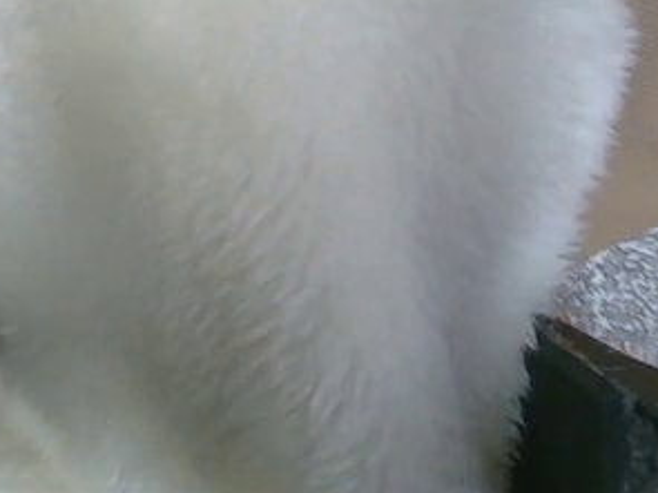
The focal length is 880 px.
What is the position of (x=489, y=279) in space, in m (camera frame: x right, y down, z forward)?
(0.023, 0.005, 0.132)

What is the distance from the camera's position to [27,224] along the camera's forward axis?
146 mm

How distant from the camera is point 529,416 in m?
0.12

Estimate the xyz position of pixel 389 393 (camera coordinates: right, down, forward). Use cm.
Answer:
(0.8, 2.1, 12.7)

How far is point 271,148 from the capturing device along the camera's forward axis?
0.12m

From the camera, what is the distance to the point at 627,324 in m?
0.30

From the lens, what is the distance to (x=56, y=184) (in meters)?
0.14

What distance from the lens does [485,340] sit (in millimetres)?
133

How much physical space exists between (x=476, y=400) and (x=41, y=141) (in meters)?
0.08

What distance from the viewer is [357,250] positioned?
4.97 inches

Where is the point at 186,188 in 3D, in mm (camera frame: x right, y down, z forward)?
(-22, -9, 130)

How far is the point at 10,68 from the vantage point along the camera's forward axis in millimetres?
137

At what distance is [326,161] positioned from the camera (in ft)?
0.41
